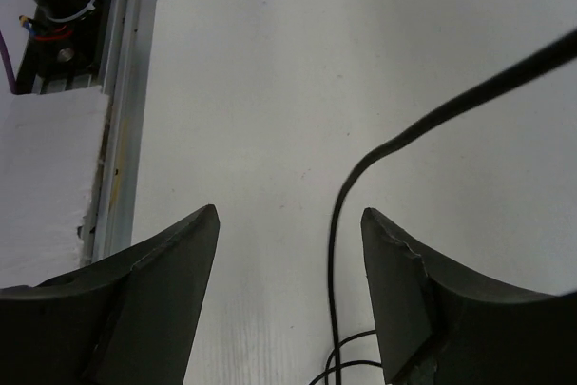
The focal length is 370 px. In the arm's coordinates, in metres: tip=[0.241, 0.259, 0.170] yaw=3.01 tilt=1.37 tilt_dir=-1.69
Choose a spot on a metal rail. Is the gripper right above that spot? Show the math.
Metal rail: pixel (125, 86)
Going straight down, the gripper lands at: (315, 290)
Gap right in the image ≈ -0.208 m
Gap up in the image ≈ 0.221 m
Image right, in the arm's axes = (cos(yaw), sin(yaw)) = (cos(3.01), sin(3.01)) = (-0.991, 0.131)
Image up, in the arm's axes = (-sin(yaw), cos(yaw)) = (-0.131, -0.991)
Move = gap right · image right + gap up · image up = -0.208 · (-0.991, 0.131) + 0.221 · (-0.131, -0.991) = (0.177, -0.246) m
Target = tip + move = (0.241, 0.259) + (0.177, -0.246) = (0.418, 0.013) m
Length of the move = √(0.177² + (-0.246)²) = 0.303 m
Lined up (within 0.02 m)? 0.303 ≥ 0.02, so no
